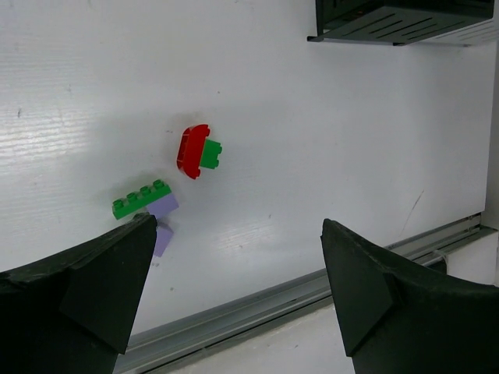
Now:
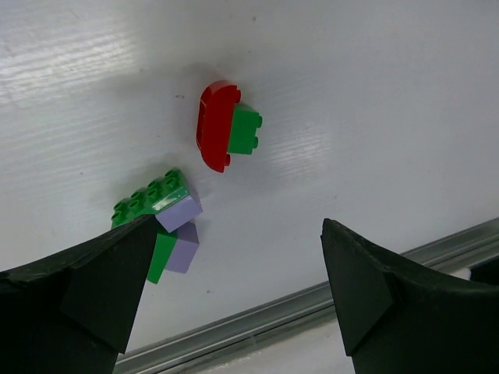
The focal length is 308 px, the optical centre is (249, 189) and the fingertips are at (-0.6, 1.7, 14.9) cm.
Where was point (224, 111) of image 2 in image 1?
[199, 139]
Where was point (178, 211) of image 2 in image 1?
[162, 204]
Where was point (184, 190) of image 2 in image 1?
[168, 189]
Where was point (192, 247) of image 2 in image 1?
[168, 235]
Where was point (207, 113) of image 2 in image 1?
[189, 139]
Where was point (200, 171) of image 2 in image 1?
[178, 182]
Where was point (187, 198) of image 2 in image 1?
[169, 195]
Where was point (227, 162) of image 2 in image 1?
[198, 174]
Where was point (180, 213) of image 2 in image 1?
[163, 206]
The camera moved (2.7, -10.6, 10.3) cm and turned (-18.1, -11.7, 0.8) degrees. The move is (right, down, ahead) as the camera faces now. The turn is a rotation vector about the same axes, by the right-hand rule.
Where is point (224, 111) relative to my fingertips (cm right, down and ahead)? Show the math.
In image 1: (199, 139)
Lens distortion: small
Corrected for the turn = (199, 139) rotated by (18.1, 11.7, -0.8) degrees = (259, 31)
Shift in y = 31 − 111 = -80 px
Pixels from centre = 31 − 189 = -158 px
Depth = (focal length × move down − pixels from centre × move ahead) / shift = (308 × (-10.6) − (-158) × 10.3) / (-80) = (-3264.8 − (-1627.4)) / (-80) = -1637.4 / (-80) = 20.5 cm
Right of the camera = (x − centre x) × depth / focal length = (224 − 249) × 20.5 / 308 = -1.7 cm
Down from the camera = (y − centre y) × depth / focal length = (111 − 189) × 20.5 / 308 = -5.2 cm
From the fingertips = (right, down, depth) − fingertips = (-1.7, -5.2, 20.5) − (-0.6, 1.7, 14.9) = (-1.1, -6.9, 5.6) cm
If I closed now, would that point be between the fingertips? no
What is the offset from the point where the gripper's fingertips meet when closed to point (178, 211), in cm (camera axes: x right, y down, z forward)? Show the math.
In image 1: (162, 204)
Lens distortion: small
Corrected for the turn = (162, 204) rotated by (18.1, 11.7, -0.8) degrees = (225, 106)
Shift in y = 106 − 211 = -105 px
Pixels from centre = 106 − 189 = -83 px
Depth = (focal length × move down − pixels from centre × move ahead) / shift = (308 × (-10.6) − (-83) × 10.3) / (-105) = (-3264.8 − (-854.9)) / (-105) = -2409.9 / (-105) = 23.0 cm
Right of the camera = (x − centre x) × depth / focal length = (178 − 249) × 23.0 / 308 = -5.3 cm
Down from the camera = (y − centre y) × depth / focal length = (211 − 189) × 23.0 / 308 = 1.6 cm
From the fingertips = (right, down, depth) − fingertips = (-5.3, 1.6, 23.0) − (-0.6, 1.7, 14.9) = (-4.7, -0.1, 8.1) cm
If I closed now, would that point be between the fingertips? no
